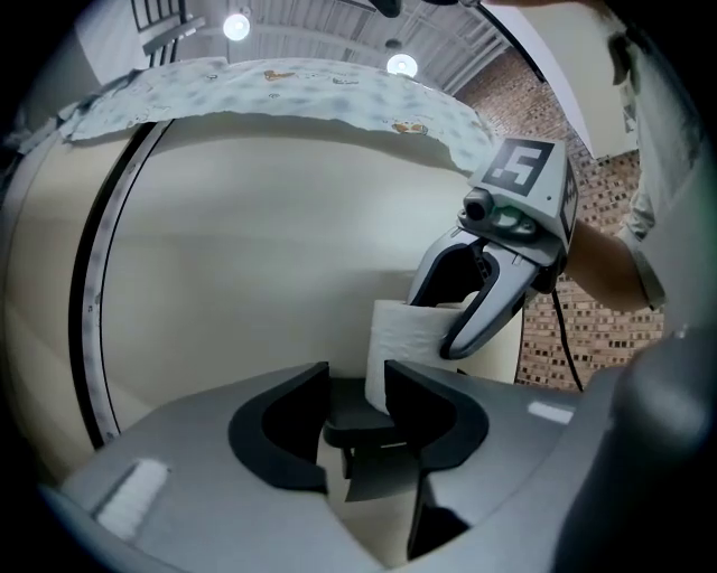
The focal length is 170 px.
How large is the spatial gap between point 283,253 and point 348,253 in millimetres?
84

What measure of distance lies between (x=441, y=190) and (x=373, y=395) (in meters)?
0.33

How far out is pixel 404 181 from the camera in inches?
9.91

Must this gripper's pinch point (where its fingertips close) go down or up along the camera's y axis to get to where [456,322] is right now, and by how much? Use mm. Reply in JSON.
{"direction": "up", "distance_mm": 23}

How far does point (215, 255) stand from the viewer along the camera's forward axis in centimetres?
18.3

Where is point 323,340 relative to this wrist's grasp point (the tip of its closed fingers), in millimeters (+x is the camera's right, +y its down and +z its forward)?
(-52, 16, 89)

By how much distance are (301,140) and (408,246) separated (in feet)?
0.83

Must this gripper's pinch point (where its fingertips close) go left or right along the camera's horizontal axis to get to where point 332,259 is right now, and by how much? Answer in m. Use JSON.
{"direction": "left", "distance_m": 0.043}

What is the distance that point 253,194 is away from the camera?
202 mm

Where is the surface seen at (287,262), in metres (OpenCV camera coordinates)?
(-0.090, -0.028, 0.202)

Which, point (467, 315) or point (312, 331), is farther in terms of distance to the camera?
point (312, 331)

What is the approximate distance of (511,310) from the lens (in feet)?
0.33

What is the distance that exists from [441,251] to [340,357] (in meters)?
0.17

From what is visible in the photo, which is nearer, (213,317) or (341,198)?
(213,317)

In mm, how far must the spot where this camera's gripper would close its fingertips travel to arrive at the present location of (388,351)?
35

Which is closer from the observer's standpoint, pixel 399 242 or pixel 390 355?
pixel 390 355

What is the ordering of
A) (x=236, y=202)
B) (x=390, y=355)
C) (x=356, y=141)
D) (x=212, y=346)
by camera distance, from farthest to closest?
(x=356, y=141)
(x=236, y=202)
(x=212, y=346)
(x=390, y=355)

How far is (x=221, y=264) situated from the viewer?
0.18 metres

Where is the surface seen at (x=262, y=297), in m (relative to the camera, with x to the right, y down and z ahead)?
(-0.118, 0.015, 0.191)

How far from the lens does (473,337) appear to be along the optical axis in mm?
108

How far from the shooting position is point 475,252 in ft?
0.45

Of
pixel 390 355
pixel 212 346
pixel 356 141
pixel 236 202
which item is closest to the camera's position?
pixel 390 355

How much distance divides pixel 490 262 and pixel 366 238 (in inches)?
5.97

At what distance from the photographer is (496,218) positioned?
112mm

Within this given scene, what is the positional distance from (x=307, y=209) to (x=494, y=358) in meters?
0.41

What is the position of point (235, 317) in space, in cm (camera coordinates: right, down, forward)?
(-15.3, 4.1, 18.1)

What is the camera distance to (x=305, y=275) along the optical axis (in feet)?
0.67
